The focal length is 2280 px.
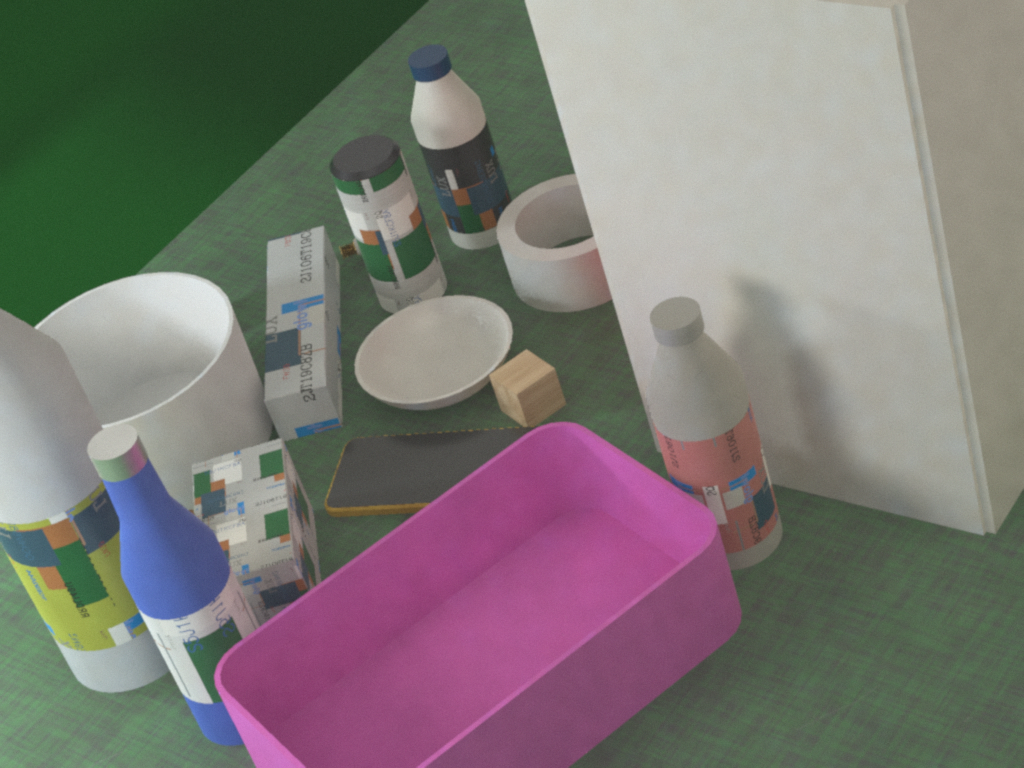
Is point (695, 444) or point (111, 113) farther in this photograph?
point (111, 113)

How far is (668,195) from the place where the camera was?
4.390 feet

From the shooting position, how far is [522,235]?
169.1 centimetres

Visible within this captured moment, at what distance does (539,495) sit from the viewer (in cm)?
147.3

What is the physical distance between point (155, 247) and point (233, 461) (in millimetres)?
578

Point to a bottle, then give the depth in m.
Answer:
(711, 432), 1.346 m

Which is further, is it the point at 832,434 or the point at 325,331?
the point at 325,331

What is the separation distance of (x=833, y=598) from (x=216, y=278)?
0.644 m

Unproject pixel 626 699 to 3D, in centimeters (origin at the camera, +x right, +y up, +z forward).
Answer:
(6.7, -18.5, 133.9)

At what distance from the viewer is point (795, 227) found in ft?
4.254

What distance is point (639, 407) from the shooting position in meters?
1.559

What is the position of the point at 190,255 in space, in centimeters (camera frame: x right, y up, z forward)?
(-26.0, 10.4, 184.4)

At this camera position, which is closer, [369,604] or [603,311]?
[369,604]

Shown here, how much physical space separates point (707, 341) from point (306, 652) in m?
0.314

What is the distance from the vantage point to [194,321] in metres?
1.680

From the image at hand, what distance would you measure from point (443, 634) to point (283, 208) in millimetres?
539

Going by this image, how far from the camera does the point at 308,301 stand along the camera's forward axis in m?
1.682

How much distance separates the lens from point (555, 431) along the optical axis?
4.756ft
